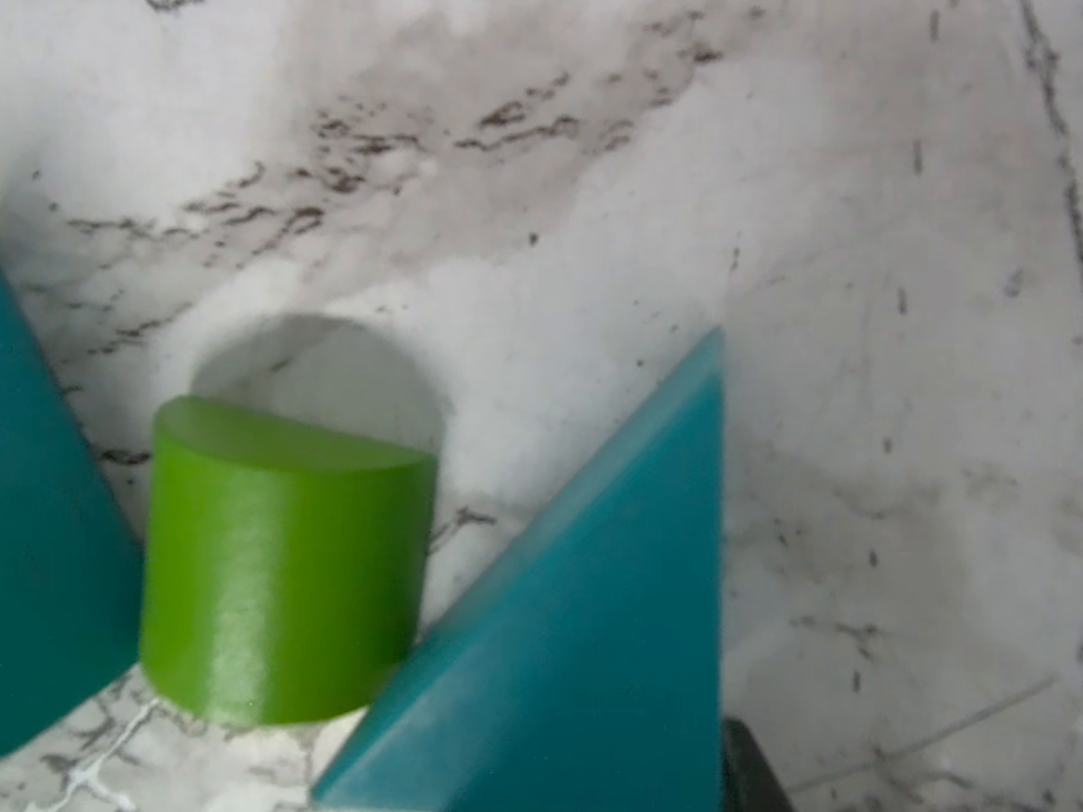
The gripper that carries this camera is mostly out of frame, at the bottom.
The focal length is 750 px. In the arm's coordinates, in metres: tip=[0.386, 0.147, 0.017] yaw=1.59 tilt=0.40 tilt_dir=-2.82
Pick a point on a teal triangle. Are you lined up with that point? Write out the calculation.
Teal triangle: pixel (569, 672)
Going straight down, the gripper lands at: (628, 758)
Error right in the picture ~ -0.003 m
Error up in the picture ~ 0.026 m
Picture right, in the arm's axes = (cos(yaw), sin(yaw)) = (cos(1.59), sin(1.59)) = (-0.019, 1.000)
Picture up, in the arm's axes = (-sin(yaw), cos(yaw)) = (-1.000, -0.019)
Move = error right * picture right + error up * picture up = -0.003 * (-0.019, 1.000) + 0.026 * (-1.000, -0.019) = (-0.026, -0.003) m
New position = tip + move = (0.386, 0.147) + (-0.026, -0.003) = (0.360, 0.144) m
Length of the move = sqrt((-0.026)**2 + (-0.003)**2) = 0.026 m
Lined up (within 0.02 m)? 0.026 >= 0.02, so no
